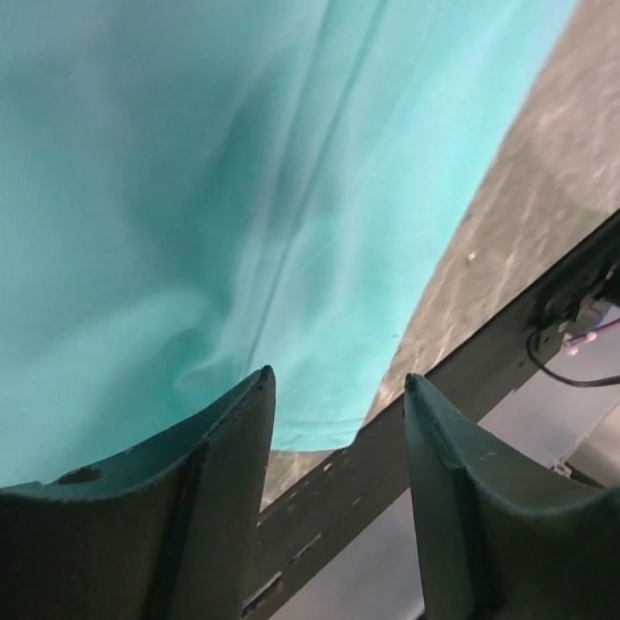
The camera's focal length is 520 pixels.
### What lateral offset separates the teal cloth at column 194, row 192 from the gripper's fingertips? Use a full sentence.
The sideways correction needed to align the end effector with the teal cloth is 4.6cm to the left.

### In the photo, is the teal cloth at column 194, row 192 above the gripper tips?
Yes.

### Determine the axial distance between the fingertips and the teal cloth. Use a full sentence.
The axial distance from the jaws to the teal cloth is 5.1cm.

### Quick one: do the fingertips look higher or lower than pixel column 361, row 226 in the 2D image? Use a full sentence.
The fingertips are lower in the 2D image.

